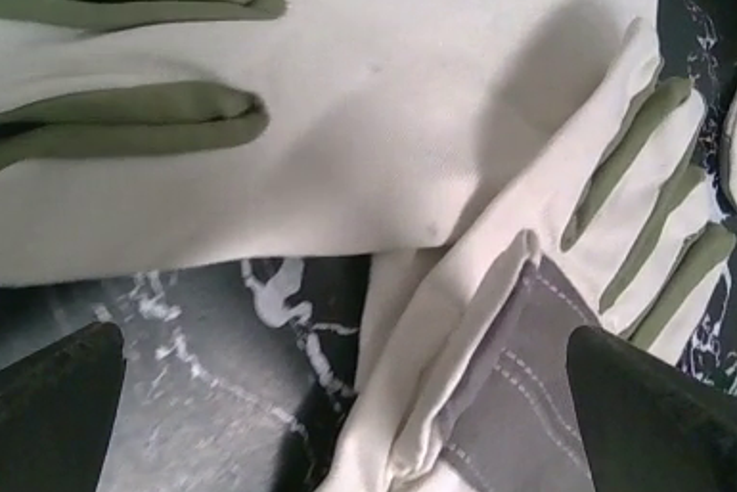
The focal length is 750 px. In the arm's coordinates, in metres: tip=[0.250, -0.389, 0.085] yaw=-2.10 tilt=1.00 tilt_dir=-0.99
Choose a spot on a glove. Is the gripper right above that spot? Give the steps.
Glove: pixel (291, 25)
Spot straight below the gripper: (201, 311)
Offset right in the image ≈ 0.021 m
Offset up in the image ≈ 0.079 m
Image right, in the arm's axes = (cos(yaw), sin(yaw)) = (cos(-2.10), sin(-2.10)) = (-0.505, -0.863)
Image up, in the arm's axes = (-sin(yaw), cos(yaw)) = (0.863, -0.505)
Move = offset right × image right + offset up × image up = 0.021 × (-0.505, -0.863) + 0.079 × (0.863, -0.505) = (0.058, -0.058) m
Goal = tip + move = (0.250, -0.389) + (0.058, -0.058) = (0.308, -0.447) m
Distance to move = √(0.058² + (-0.058)²) = 0.082 m
Lined up (within 0.02 m)? 0.082 ≥ 0.02, so no
